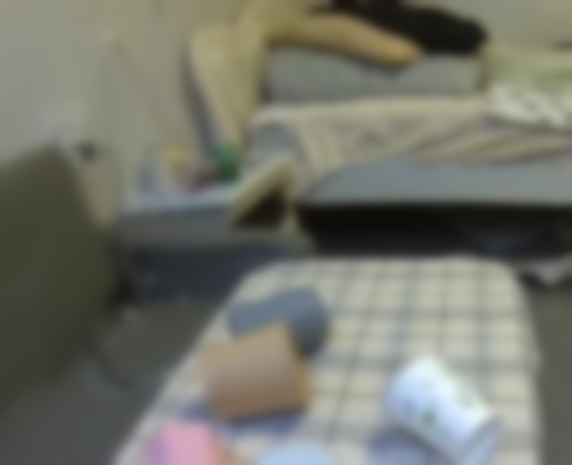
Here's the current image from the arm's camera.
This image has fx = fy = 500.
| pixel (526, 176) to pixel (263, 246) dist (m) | 0.97 |
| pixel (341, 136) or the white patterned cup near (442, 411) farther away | pixel (341, 136) |
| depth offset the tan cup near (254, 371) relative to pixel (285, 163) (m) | -1.24 |
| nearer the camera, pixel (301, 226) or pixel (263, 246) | pixel (263, 246) |
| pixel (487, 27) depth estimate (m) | 2.73 |
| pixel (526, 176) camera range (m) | 1.52 |
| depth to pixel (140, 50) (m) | 1.56 |
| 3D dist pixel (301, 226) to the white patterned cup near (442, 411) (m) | 1.74 |
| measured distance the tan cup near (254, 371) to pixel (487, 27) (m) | 2.96 |
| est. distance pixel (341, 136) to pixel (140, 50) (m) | 0.77 |
